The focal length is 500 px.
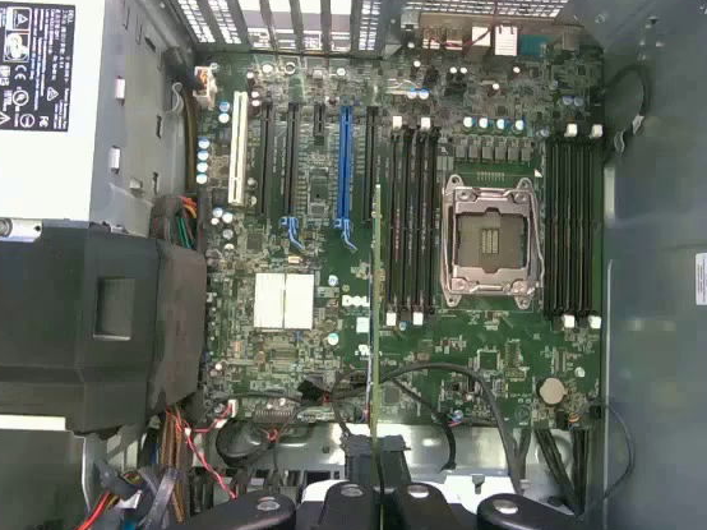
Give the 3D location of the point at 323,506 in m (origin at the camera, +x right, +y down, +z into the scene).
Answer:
(-0.006, 0.047, 0.098)

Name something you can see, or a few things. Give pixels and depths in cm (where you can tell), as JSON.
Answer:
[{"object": "ram", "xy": [377, 337]}, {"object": "CPU socket", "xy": [490, 240], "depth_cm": 39.4}]

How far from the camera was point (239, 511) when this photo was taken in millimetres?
89

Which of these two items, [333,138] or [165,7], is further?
[333,138]

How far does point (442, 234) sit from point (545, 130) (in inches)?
4.73

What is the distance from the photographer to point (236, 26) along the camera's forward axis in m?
0.37

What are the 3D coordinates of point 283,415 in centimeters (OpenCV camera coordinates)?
(-5.3, 11.4, 37.8)

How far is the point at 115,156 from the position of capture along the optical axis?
26.7 centimetres

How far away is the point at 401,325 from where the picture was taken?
386 millimetres

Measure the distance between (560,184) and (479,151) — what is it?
0.07 metres

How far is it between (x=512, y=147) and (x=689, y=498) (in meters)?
0.26

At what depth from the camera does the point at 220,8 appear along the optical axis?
0.34m

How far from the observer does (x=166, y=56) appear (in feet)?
1.10

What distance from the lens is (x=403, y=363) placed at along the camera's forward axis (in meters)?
0.39

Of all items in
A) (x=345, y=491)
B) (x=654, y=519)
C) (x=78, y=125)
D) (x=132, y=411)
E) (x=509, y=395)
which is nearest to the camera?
(x=345, y=491)

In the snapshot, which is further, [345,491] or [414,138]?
[414,138]

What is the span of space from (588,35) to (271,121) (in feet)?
0.88

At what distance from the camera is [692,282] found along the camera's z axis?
11.59 inches
